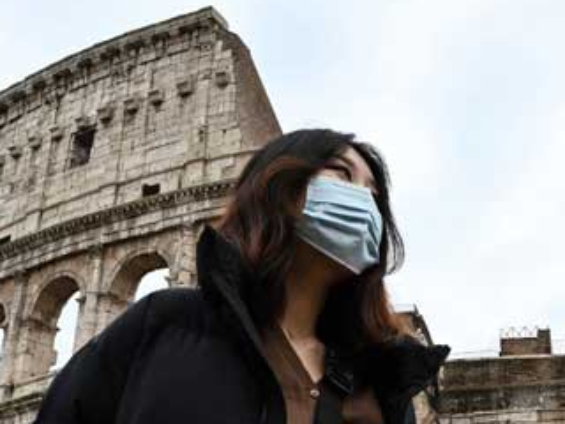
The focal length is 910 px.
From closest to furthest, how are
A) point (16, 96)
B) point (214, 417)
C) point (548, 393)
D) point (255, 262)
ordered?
point (214, 417) < point (255, 262) < point (548, 393) < point (16, 96)

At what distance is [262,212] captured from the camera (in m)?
2.22

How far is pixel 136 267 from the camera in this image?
18.8m

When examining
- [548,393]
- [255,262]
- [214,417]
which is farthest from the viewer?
[548,393]

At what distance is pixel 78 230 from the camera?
1943 cm

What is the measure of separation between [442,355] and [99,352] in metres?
0.87

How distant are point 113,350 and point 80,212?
732 inches

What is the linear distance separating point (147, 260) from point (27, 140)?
5.99 metres

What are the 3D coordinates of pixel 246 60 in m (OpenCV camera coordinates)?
(-0.75, -3.32, 20.62)

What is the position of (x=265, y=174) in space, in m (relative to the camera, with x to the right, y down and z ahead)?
(-0.04, -0.09, 2.27)

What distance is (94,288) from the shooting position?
18.5 meters

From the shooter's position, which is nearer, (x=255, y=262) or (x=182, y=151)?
(x=255, y=262)

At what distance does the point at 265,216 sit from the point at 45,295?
18078mm

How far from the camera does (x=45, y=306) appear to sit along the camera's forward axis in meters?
19.5

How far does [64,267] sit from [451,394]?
830 cm

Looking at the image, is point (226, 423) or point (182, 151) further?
point (182, 151)

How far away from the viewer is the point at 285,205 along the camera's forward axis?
7.34 feet

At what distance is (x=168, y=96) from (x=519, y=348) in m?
9.45

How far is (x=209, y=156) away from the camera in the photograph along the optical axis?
748 inches

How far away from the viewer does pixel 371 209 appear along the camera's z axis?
2.32 metres

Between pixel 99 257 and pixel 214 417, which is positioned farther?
pixel 99 257

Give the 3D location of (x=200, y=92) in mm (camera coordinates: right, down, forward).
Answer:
(-1711, -2550, 20198)

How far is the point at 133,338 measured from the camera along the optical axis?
196cm
